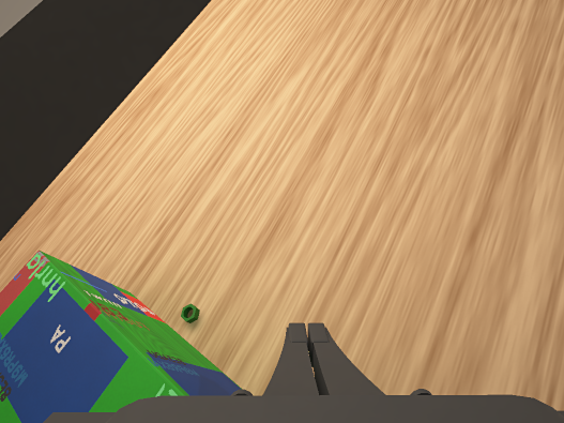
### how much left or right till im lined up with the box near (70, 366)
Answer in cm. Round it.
left 9 centimetres

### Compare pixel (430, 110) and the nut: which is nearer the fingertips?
the nut

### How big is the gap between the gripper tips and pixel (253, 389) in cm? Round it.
8 centimetres

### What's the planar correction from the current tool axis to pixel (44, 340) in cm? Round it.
left 11 centimetres, then down 1 centimetre

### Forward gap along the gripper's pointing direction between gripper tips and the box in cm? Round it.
1 centimetre

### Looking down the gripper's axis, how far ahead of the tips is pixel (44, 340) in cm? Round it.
2 centimetres

